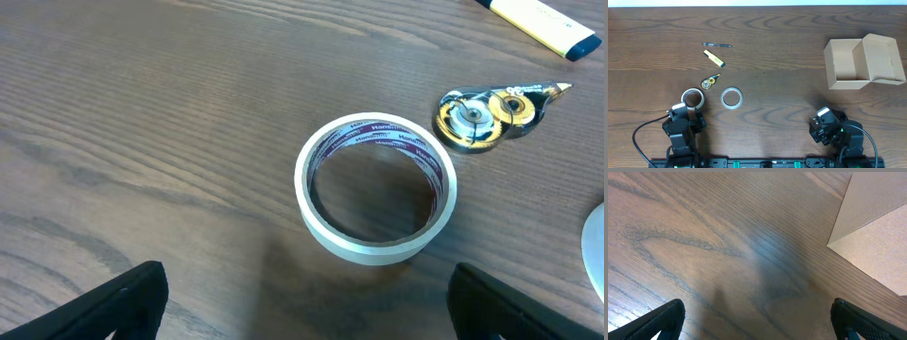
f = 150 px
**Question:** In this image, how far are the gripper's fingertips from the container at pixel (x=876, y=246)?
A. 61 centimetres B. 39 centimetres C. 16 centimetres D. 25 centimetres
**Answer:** C.

